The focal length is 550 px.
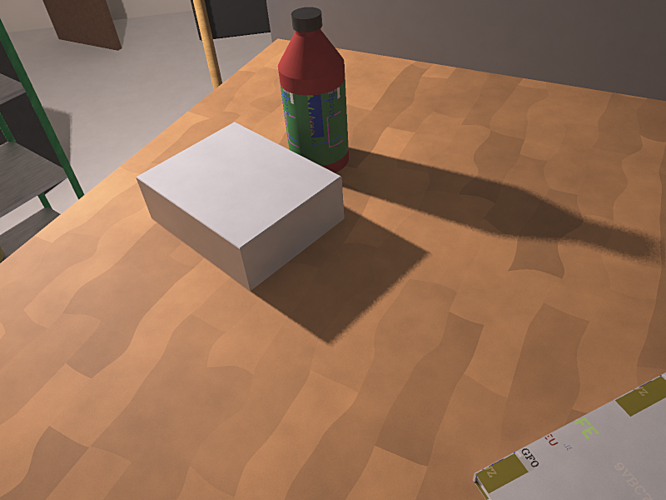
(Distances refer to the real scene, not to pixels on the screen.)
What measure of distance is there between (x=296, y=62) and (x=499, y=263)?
0.920 ft

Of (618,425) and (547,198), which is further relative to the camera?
(547,198)

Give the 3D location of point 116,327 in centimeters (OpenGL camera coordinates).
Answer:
(-19.5, -7.0, -49.8)

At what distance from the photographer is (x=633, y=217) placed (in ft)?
1.833

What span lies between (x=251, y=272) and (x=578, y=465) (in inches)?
11.87

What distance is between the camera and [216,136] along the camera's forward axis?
0.609m

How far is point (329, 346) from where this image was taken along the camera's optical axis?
0.469 metres

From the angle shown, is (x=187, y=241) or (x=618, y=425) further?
(x=187, y=241)

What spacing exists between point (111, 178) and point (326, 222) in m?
0.282

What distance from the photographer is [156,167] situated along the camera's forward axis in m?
0.573

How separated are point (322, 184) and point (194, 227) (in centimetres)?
13.0

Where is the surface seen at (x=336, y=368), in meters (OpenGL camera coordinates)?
(0.003, -0.097, -0.453)

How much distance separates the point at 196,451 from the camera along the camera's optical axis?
1.343 ft

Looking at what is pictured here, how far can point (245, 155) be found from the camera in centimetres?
58.0

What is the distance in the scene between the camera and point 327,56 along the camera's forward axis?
55.7 centimetres

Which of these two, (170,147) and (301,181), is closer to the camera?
(301,181)

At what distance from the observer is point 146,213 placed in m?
0.610
